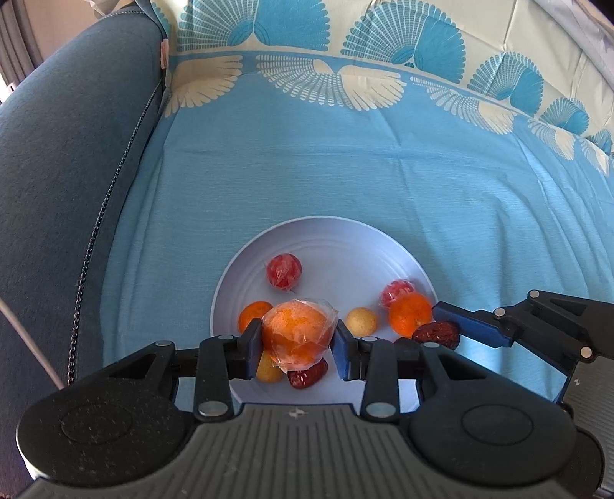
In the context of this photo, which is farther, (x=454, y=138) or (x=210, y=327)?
(x=454, y=138)

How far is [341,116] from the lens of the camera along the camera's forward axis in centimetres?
37.3

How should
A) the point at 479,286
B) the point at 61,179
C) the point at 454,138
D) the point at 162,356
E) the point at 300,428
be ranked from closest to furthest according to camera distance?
the point at 300,428, the point at 162,356, the point at 61,179, the point at 479,286, the point at 454,138

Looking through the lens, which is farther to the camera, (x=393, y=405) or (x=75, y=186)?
(x=75, y=186)

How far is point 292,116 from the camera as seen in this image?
36.4cm

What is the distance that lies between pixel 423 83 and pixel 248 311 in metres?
0.521

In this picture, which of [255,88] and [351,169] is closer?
[351,169]

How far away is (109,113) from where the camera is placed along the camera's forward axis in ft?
0.753

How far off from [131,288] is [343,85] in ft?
1.406

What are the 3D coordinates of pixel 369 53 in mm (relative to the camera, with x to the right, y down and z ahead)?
(129, -369, 412)

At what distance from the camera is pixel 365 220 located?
0.297m

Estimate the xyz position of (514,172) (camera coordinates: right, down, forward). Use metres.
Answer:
(0.366, -0.142, 0.367)

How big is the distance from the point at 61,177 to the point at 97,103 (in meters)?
0.103

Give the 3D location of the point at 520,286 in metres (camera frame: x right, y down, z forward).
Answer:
(0.272, 0.036, 0.272)

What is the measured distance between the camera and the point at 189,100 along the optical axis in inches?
14.48

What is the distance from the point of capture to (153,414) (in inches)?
2.08

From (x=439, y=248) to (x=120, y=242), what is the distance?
13.27 inches

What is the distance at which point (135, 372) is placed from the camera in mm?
76

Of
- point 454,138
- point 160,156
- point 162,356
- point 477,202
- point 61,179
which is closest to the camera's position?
point 162,356

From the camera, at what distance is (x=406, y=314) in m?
0.205

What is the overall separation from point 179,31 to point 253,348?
48.8cm

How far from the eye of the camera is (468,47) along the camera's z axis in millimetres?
383

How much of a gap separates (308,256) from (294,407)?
198mm
